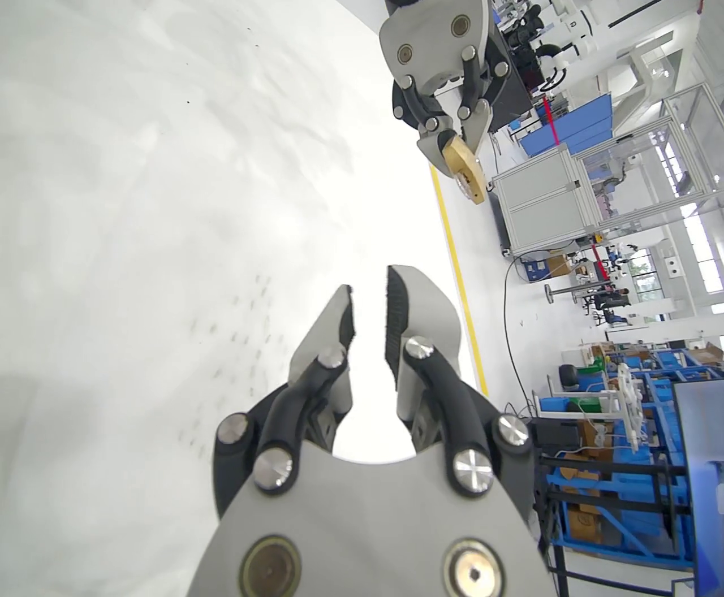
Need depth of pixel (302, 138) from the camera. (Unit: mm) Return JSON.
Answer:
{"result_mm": 320}
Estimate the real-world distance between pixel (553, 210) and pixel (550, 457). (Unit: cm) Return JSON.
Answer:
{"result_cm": 229.8}
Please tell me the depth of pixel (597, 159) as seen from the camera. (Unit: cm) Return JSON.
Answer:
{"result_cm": 252.5}
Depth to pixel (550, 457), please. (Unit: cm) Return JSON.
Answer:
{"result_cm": 189.6}
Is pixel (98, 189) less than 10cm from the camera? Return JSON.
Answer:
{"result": false}
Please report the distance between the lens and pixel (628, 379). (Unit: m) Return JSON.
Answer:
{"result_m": 2.328}
